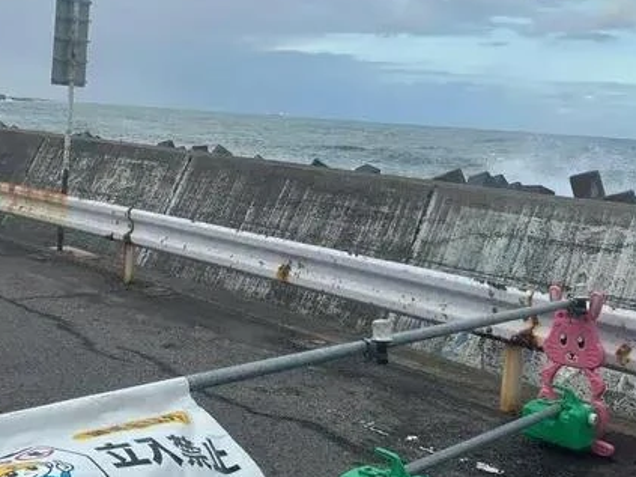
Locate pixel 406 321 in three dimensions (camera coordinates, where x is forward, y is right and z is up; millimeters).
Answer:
(7928, 790, -739)

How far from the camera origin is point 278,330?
302 inches

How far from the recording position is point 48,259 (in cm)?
1017

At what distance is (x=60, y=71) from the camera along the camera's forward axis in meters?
11.2

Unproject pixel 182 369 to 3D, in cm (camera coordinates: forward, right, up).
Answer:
(612, -95, -91)

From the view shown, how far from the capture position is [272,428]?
515cm

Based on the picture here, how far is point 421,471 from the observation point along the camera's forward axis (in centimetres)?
411

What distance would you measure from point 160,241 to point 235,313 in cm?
114

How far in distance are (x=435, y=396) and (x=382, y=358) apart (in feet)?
6.37

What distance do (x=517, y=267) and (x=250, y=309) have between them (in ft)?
8.41

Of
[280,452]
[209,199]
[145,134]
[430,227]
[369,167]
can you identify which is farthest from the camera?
[145,134]

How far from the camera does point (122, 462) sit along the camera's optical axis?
283cm

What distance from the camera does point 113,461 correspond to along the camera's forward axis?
2805 millimetres

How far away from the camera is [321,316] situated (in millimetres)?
8497

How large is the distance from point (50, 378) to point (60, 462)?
3.19m

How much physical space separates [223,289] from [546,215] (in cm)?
354

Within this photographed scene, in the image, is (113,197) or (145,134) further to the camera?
(145,134)

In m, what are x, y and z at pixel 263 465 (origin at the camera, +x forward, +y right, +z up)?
(4.59, -0.28, -1.19)

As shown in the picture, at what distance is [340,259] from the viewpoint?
280 inches

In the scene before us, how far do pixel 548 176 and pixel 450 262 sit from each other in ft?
119

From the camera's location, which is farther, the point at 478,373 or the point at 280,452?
the point at 478,373

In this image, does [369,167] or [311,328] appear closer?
[311,328]

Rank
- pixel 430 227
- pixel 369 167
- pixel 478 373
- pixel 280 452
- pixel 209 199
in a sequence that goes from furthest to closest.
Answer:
pixel 369 167, pixel 209 199, pixel 430 227, pixel 478 373, pixel 280 452
